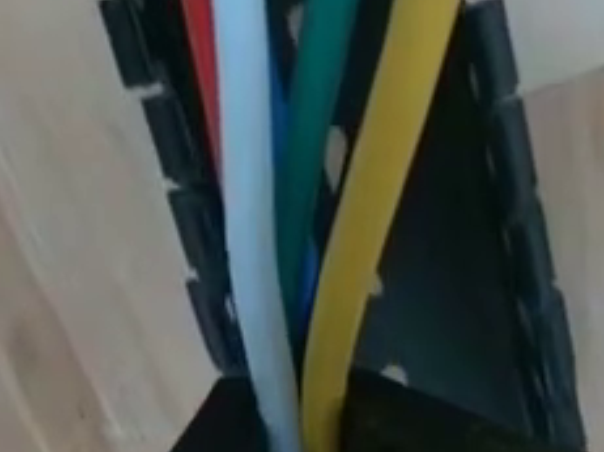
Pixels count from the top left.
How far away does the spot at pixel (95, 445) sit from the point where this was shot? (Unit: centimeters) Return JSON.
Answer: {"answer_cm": 18.0}
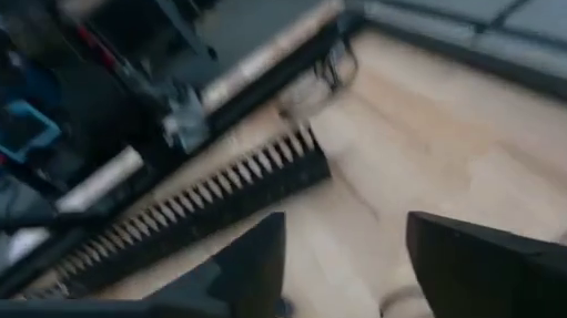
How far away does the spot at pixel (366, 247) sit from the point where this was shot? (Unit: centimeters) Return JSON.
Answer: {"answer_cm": 30.3}
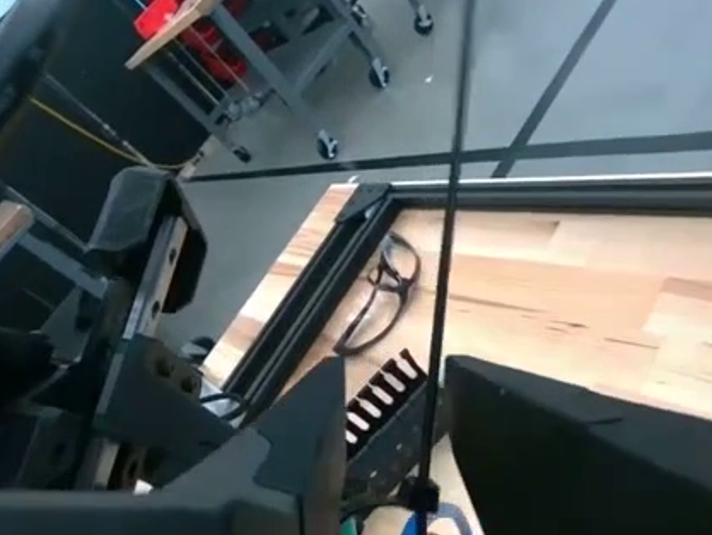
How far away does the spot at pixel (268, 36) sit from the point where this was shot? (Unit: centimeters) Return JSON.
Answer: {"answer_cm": 374.2}
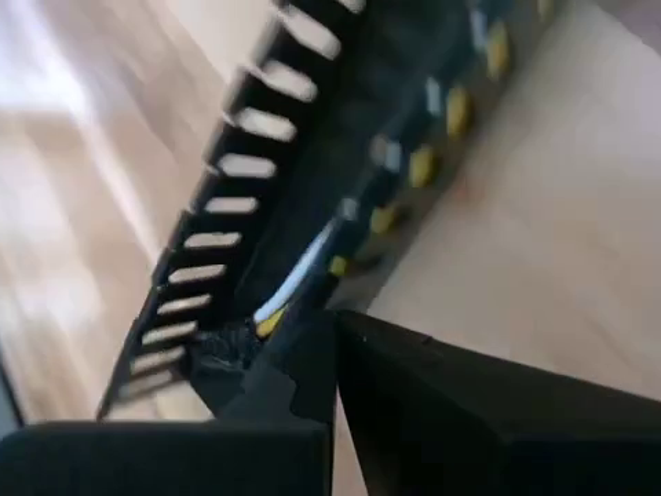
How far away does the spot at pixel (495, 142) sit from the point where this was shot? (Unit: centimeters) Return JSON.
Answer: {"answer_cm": 12.8}
